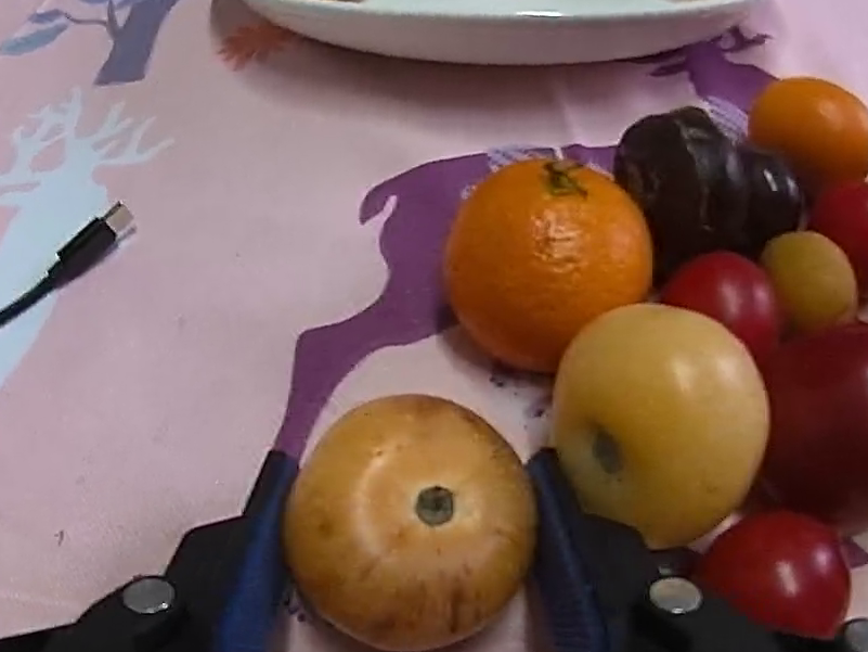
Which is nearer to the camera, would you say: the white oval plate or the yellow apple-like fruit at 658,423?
Looks like the yellow apple-like fruit.
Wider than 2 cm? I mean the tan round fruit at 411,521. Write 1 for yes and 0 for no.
1
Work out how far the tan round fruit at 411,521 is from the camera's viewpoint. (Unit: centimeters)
That's 9.7 cm.
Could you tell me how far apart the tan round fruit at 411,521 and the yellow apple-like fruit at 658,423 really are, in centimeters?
That's roughly 4.1 cm.
